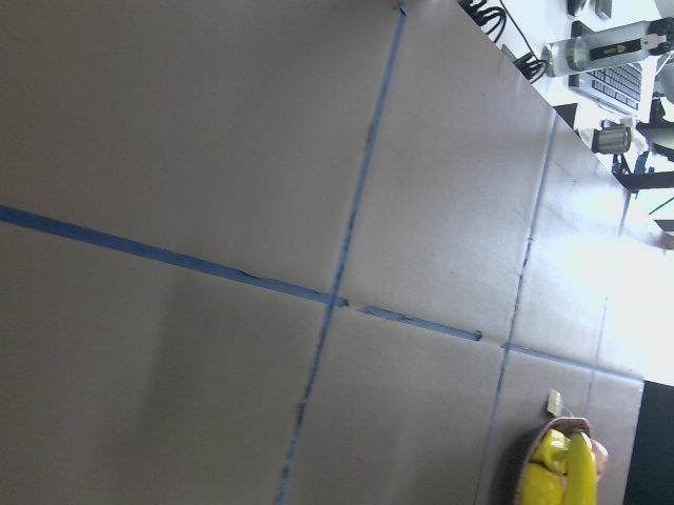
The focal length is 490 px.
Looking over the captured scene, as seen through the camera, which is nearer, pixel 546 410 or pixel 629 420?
pixel 546 410

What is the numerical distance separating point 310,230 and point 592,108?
0.966 metres

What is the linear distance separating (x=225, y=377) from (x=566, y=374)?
74.9 cm

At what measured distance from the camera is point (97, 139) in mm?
342

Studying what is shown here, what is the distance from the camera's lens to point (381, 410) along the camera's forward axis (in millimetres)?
569

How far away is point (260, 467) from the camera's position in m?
0.456

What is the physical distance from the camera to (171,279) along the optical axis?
38.4 centimetres

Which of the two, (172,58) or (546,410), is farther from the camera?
(546,410)

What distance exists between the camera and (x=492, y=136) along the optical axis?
2.277 ft

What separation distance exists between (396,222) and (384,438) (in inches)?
10.01

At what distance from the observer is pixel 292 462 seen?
48.2cm

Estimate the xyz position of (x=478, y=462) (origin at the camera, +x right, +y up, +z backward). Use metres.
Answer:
(0.211, -0.310, -0.731)

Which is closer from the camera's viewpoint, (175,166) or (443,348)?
(175,166)

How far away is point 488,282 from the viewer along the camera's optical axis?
713 millimetres

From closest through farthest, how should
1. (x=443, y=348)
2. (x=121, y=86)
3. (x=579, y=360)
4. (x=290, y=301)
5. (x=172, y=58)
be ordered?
(x=121, y=86)
(x=172, y=58)
(x=290, y=301)
(x=443, y=348)
(x=579, y=360)

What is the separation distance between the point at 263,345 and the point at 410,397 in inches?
9.45

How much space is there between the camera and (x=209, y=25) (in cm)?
39.2

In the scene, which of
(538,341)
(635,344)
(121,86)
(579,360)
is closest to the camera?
(121,86)

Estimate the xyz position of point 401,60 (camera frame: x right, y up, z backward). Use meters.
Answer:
(0.072, 0.220, -0.552)

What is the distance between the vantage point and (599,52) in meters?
0.912

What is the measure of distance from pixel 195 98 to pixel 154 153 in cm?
5.7

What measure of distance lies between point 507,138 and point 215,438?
57.0cm

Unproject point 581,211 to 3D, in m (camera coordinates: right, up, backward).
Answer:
(0.465, 0.082, -0.932)
